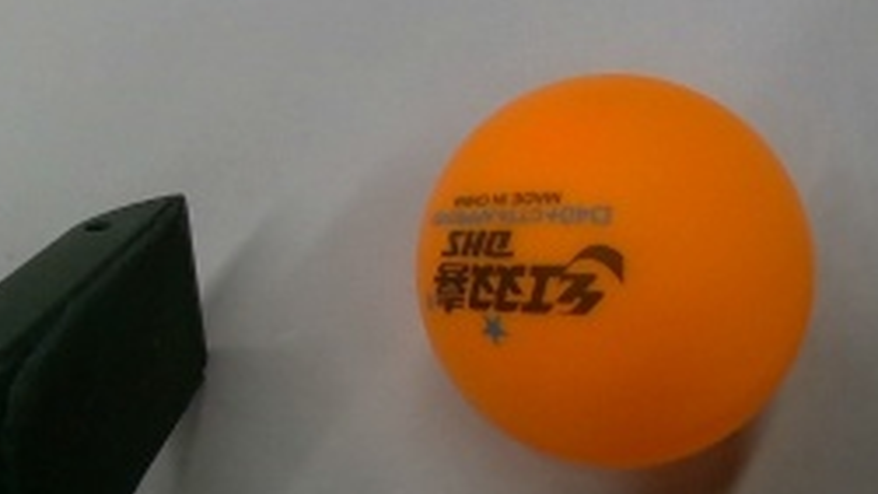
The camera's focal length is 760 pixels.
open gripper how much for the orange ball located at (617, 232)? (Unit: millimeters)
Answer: My estimate is 36 mm.
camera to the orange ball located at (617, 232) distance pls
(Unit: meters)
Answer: Maybe 0.062 m.
